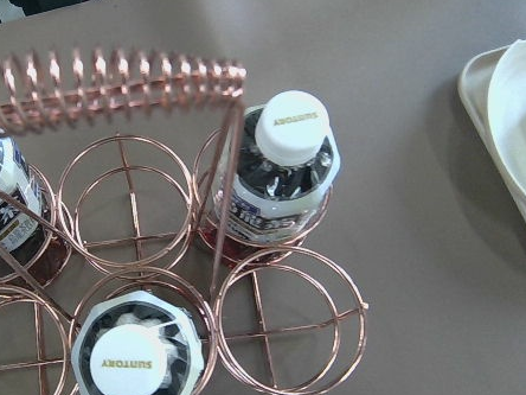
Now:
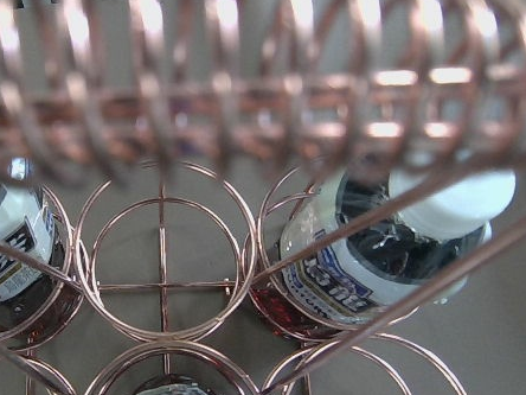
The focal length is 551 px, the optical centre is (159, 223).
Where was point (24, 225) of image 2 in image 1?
[16, 190]
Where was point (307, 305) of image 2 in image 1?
[234, 232]
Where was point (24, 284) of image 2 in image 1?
[23, 237]
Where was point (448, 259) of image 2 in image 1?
[306, 181]
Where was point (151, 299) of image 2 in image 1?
[129, 250]
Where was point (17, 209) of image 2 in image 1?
[10, 178]
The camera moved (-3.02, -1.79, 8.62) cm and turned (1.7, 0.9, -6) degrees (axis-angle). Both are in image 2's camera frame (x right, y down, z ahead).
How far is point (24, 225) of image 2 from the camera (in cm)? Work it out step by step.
Same point in image 1: (16, 190)
Lens distortion: small
Corrected for the turn = (16, 190) rotated by (-1.7, -0.9, 6) degrees = (10, 191)
Parallax in y = 191 - 225 = -34 px
Pixels from centre = 191 - 223 = -32 px
Depth = (focal length * move down - pixels from centre * move ahead) / parallax = (551 * (-1.79) - (-32) * 8.62) / (-34) = (-986.29 - (-275.84)) / (-34) = -710.45 / (-34) = 20.9 cm
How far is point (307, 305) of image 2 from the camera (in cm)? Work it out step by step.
Same point in image 1: (234, 232)
Lens distortion: small
Corrected for the turn = (234, 232) rotated by (-1.7, -0.9, 6) degrees = (223, 256)
Parallax in x = 223 - 307 = -84 px
Pixels from centre = 223 - 159 = 64 px
Depth = (focal length * move right - pixels from centre * move ahead) / parallax = (551 * (-3.02) - 64 * 8.62) / (-84) = (-1664.02 - 551.68) / (-84) = -2215.7 / (-84) = 26.4 cm
